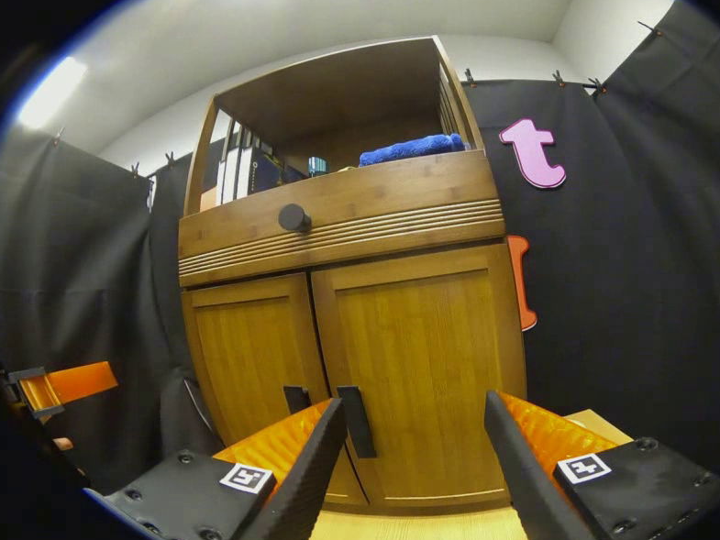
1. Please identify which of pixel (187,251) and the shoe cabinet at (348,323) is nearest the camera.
The shoe cabinet at (348,323).
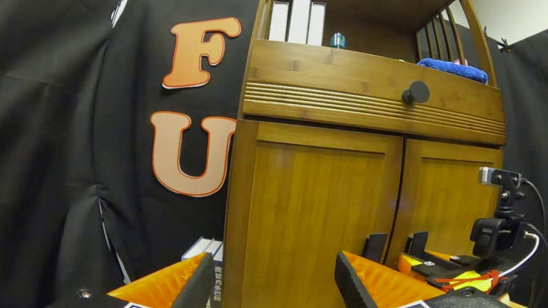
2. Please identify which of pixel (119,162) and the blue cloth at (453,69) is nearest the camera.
The blue cloth at (453,69).
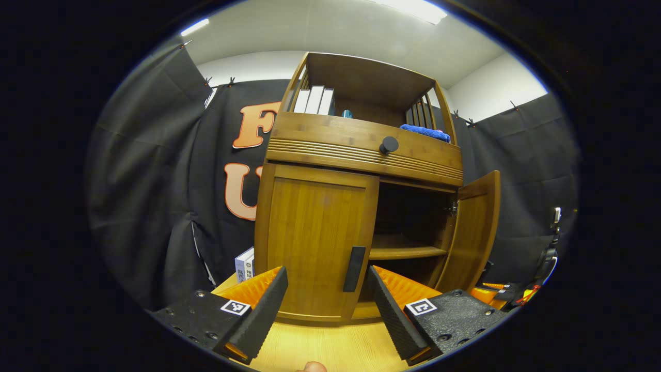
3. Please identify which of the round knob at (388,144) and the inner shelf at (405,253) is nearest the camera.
The round knob.
